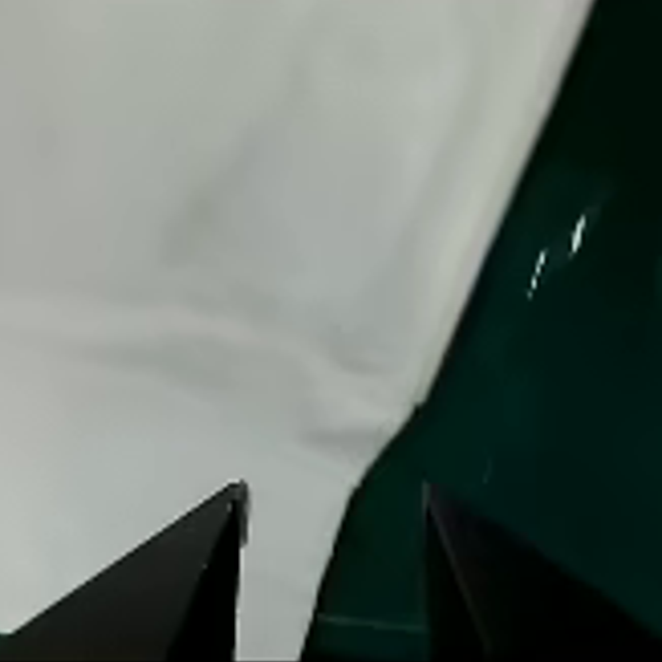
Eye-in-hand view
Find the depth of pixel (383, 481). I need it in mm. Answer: I'd say 287 mm.
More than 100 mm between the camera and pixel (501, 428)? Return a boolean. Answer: true
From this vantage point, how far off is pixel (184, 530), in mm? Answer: It's roughly 141 mm from the lens.
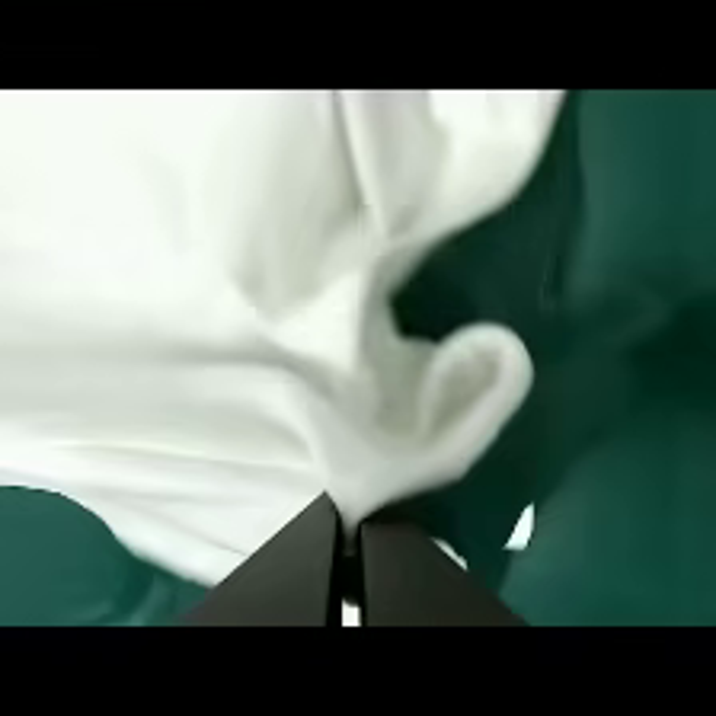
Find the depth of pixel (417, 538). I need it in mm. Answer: I'd say 137 mm.
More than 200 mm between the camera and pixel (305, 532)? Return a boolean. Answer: false
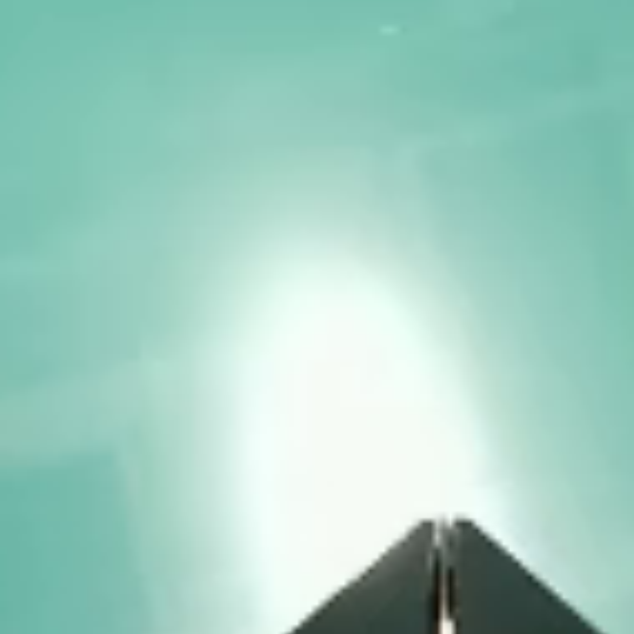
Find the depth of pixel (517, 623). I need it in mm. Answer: I'd say 138 mm.
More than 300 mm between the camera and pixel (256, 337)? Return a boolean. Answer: true
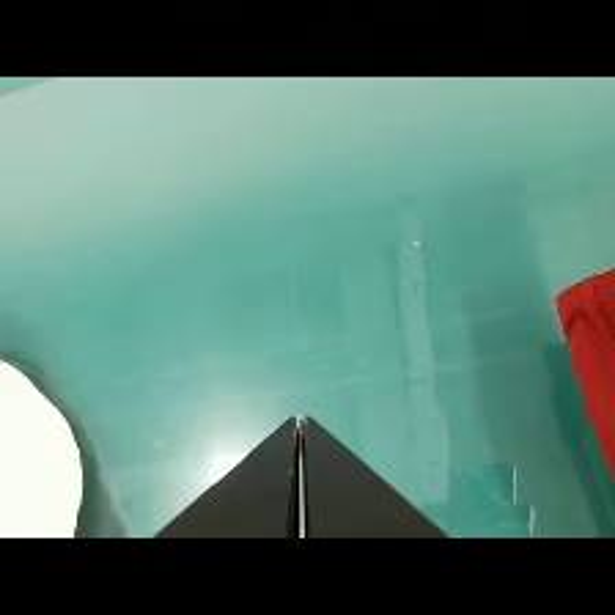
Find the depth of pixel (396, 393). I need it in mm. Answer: I'd say 466 mm.
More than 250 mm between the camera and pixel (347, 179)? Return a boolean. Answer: true
